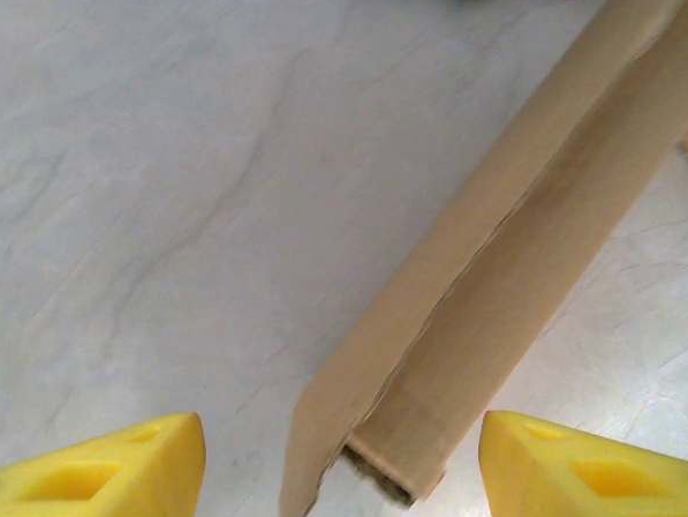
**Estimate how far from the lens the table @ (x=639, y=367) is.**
About 31.3 centimeters

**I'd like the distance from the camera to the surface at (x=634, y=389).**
About 31.0 centimeters

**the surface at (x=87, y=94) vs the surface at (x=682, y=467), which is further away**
The surface at (x=87, y=94)

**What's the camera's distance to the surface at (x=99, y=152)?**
About 34.2 centimeters

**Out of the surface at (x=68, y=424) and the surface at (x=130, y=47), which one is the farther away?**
The surface at (x=130, y=47)

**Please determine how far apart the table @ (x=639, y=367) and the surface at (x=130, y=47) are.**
About 45.0 centimeters

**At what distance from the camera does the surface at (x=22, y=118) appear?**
About 34.8 centimeters

